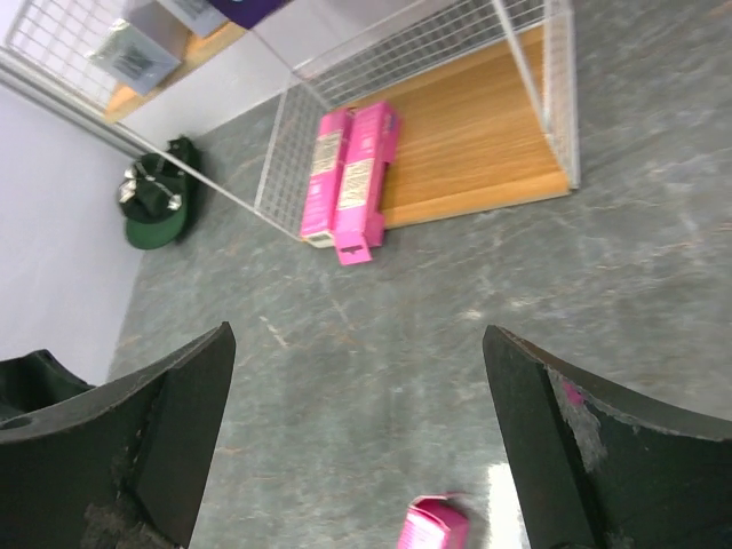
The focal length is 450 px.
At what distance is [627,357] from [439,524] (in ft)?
0.548

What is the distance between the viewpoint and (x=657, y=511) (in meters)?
0.064

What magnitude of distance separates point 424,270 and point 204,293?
349 mm

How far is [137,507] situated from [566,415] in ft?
0.286

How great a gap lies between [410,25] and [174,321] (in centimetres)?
51.0

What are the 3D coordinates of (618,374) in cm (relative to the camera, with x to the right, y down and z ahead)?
(17.0, 6.6, 29.6)

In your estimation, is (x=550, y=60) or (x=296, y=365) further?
(x=296, y=365)

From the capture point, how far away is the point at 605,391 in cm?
8.9

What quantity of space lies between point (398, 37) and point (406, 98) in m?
0.114

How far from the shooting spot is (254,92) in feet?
2.317

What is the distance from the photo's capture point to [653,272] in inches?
12.03

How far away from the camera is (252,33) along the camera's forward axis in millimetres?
603

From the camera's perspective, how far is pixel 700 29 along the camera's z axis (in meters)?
0.347

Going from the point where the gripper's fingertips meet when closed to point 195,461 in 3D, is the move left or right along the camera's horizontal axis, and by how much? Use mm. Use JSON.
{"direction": "left", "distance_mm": 42}

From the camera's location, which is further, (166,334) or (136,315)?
(136,315)

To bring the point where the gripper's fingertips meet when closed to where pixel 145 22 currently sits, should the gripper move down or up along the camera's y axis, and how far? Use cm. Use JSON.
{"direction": "up", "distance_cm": 16.7}

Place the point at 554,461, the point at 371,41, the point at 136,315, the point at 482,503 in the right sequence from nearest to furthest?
the point at 554,461 → the point at 482,503 → the point at 371,41 → the point at 136,315

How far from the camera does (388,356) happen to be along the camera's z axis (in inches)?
16.09

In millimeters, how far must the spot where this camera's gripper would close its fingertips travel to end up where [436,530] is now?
209

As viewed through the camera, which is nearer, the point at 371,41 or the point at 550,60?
the point at 550,60

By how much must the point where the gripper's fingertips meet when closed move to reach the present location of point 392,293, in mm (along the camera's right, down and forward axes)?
(30, -4, 282)

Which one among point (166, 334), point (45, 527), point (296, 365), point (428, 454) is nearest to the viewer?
point (45, 527)

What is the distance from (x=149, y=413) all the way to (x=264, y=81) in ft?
2.249

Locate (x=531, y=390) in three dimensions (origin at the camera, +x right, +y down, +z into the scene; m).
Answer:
(0.041, 0.028, 0.109)

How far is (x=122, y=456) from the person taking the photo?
8.1 centimetres

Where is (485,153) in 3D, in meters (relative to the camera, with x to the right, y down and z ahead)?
(0.111, -0.112, 0.409)

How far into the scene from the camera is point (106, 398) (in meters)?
0.088
